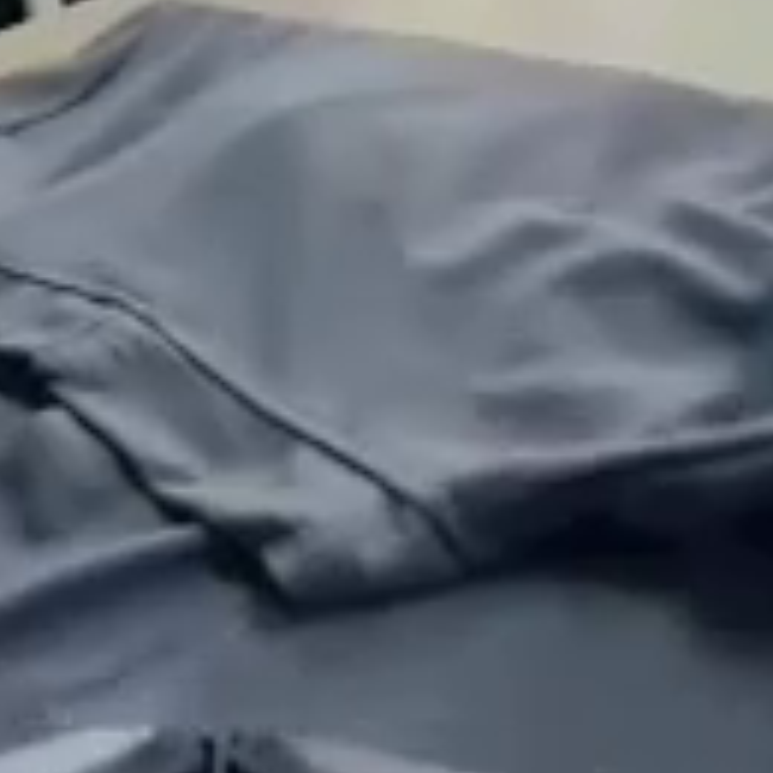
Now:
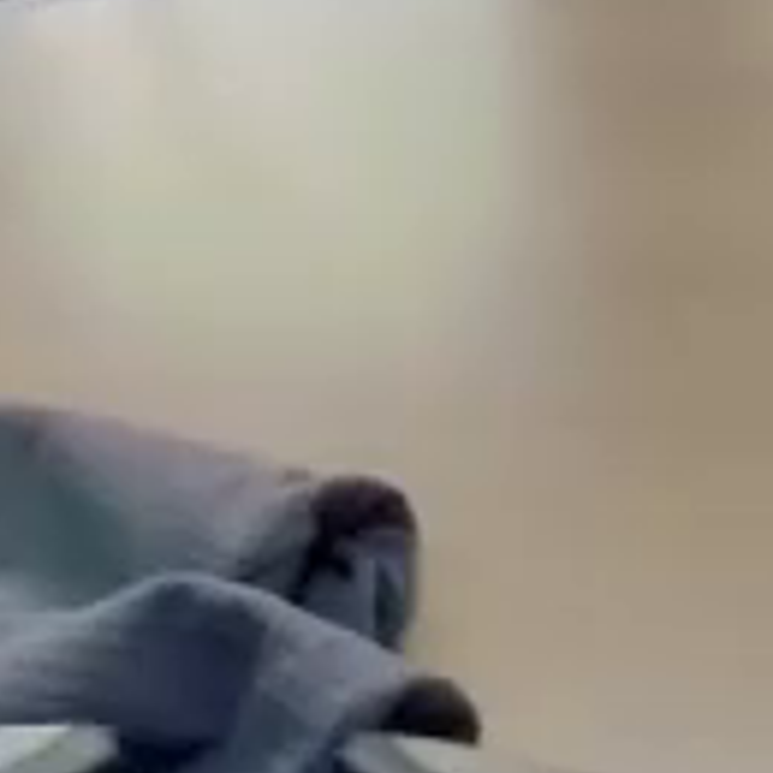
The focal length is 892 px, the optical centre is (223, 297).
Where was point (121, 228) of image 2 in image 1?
[770, 49]
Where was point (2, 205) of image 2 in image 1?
[634, 12]
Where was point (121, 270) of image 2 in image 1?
out of view
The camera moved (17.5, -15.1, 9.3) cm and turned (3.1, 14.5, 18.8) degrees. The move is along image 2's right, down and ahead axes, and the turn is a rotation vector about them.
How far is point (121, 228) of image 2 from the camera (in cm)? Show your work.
In image 1: (770, 49)
Lens distortion: too large to triangulate
Depth by eye ≈ 41.3 cm
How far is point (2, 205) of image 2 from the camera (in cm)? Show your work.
In image 1: (634, 12)
Lens distortion: too large to triangulate
Depth by eye ≈ 47.9 cm
